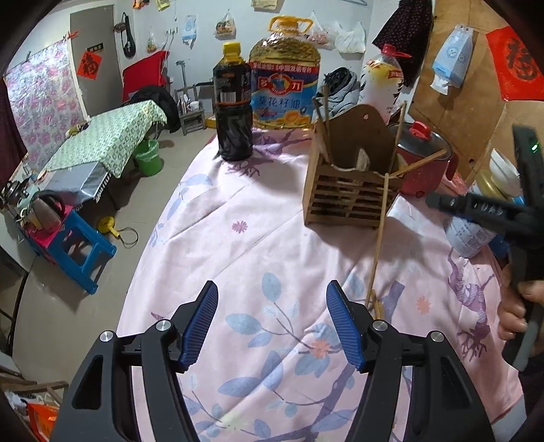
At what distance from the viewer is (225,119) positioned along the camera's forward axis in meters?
0.374

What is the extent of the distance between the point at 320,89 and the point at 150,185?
1451mm

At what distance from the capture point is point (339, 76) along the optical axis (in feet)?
3.019

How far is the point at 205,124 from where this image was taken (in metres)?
2.057

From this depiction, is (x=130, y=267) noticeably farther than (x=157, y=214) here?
No

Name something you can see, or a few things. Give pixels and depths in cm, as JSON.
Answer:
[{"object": "dark sauce bottle", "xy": [232, 105], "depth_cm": 34.8}, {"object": "big oil jug", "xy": [283, 74], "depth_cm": 35.3}, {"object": "pink floral tablecloth", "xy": [255, 258], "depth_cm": 31.2}, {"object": "wooden slatted utensil holder", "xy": [350, 194], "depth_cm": 29.7}]

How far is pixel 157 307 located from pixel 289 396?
213 mm

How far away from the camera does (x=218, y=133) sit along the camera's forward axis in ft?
1.345

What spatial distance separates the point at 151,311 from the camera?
24.4 centimetres

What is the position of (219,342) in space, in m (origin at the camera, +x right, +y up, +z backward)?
(-0.069, -0.142, -0.235)

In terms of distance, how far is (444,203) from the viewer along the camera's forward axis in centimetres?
16.1

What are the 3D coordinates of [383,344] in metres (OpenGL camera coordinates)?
(0.044, -0.045, -0.066)

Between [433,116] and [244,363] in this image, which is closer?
[244,363]

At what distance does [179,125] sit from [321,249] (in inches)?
94.33

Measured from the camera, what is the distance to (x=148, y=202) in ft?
4.517

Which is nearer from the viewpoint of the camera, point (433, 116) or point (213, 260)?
point (213, 260)

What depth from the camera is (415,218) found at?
38.5 cm

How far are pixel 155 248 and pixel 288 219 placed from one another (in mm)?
231
